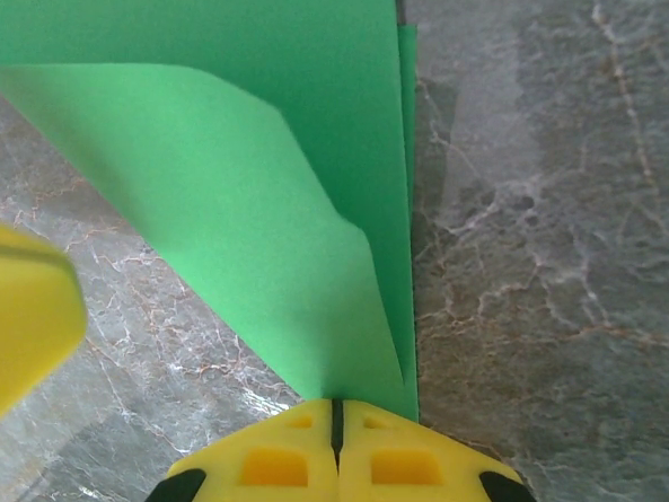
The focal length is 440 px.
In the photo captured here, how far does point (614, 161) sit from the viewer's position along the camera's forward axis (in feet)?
0.179

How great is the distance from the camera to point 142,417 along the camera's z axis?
0.448 ft

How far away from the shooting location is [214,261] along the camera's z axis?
9.5cm

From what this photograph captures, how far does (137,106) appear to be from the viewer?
3.57 inches

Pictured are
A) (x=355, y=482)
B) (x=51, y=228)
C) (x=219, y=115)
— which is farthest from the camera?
(x=51, y=228)

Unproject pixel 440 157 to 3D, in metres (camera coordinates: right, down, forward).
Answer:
(0.016, -0.014, 0.065)

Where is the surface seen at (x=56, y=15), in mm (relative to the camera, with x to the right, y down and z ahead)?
(-59, -50, 95)

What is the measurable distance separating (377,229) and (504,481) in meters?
0.041

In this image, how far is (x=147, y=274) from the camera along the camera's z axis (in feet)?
0.361

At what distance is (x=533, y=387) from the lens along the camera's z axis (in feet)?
0.230

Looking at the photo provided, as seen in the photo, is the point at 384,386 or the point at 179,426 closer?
the point at 384,386

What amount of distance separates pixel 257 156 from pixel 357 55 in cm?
2.5

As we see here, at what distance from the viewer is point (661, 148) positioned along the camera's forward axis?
5.2 cm

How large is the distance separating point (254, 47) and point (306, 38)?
1.0cm

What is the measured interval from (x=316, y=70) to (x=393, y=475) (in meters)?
0.066

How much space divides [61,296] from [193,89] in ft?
0.141

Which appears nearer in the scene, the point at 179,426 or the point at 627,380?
the point at 627,380

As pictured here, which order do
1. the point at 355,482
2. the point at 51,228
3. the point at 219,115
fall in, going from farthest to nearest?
the point at 51,228
the point at 219,115
the point at 355,482

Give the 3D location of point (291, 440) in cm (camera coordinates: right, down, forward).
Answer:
(-0.7, 3.1, 7.2)

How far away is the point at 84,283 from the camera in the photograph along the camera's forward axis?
126 millimetres

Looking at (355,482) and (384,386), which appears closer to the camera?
(355,482)

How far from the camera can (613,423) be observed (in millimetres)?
66

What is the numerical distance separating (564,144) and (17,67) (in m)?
0.120
